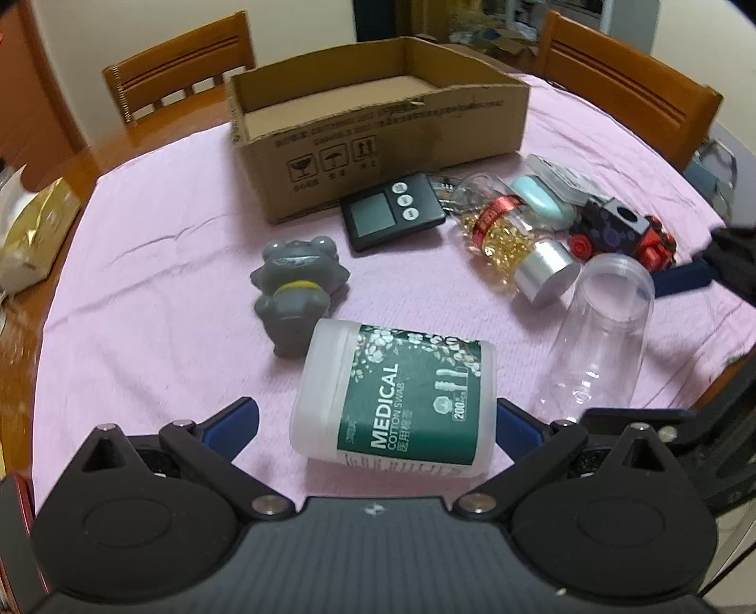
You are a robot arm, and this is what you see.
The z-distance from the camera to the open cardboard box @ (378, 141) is 24 cm.
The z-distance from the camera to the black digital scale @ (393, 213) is 24 cm.
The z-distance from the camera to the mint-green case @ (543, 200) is 23 cm.
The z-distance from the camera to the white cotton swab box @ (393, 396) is 13 cm.
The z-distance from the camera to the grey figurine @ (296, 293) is 18 cm.
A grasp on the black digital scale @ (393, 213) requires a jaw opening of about 7 cm.
